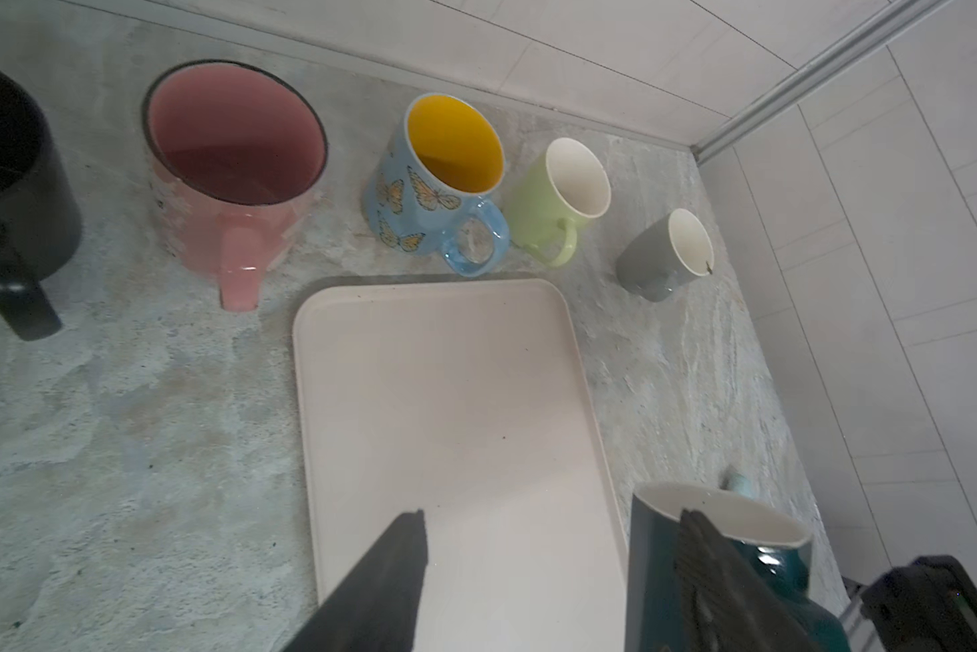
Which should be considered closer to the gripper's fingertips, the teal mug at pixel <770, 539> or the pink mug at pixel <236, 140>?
The teal mug.
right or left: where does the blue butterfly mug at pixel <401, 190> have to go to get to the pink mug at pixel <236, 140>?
Left.
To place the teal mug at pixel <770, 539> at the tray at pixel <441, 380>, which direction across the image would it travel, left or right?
Left.
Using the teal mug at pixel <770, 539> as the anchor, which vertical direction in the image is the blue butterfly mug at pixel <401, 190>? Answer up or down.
Up.
